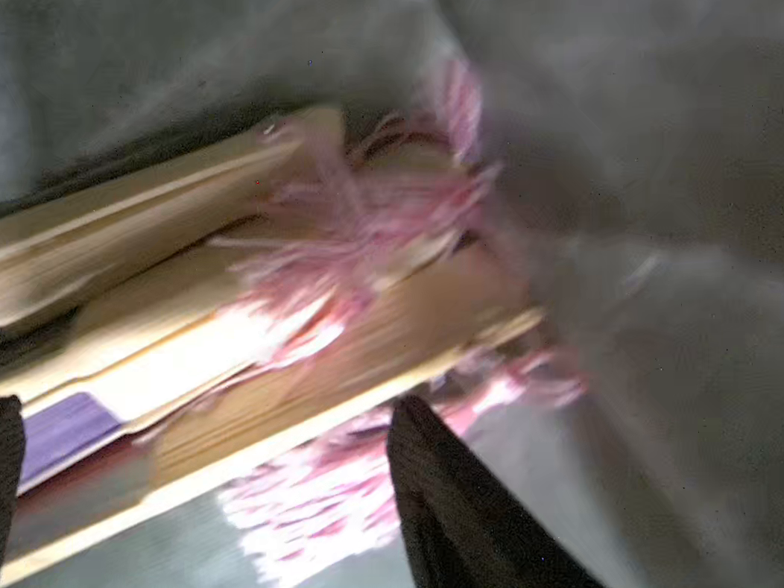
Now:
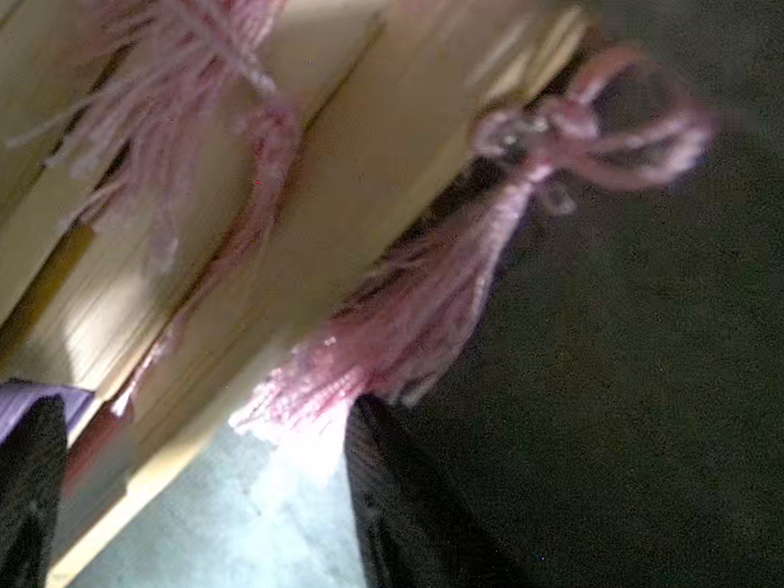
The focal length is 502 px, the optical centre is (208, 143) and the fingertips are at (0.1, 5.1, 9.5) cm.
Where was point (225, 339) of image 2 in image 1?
[251, 420]
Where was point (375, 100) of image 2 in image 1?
[410, 308]
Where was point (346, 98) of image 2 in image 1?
[392, 300]
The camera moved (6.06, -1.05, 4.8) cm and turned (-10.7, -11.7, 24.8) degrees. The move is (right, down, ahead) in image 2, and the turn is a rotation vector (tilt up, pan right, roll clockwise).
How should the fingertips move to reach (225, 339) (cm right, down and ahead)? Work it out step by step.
In image 1: (251, 420)
Lens distortion: small
Without the rotation = (251, 420) rotated by (10.7, 11.7, -24.8) degrees = (440, 260)
Shift in x = 440 − 225 = 215 px
Pixels from centre = 440 − 208 = 232 px
Depth = (focal length × move right − pixels from centre × move ahead) / shift = (502 × 6.06 − 232 × 4.8) / 215 = (3042.12 − 1113.6) / 215 = 1928.52 / 215 = 9.0 cm
Right of the camera ≈ 0.3 cm
Down from the camera ≈ 3.3 cm
Offset = (right, down, depth) − fingertips = (0.3, 3.3, 9.0) − (0.1, 5.1, 9.5) = (0.2, -1.8, -0.5) cm
Is that point where the fingertips would close? no
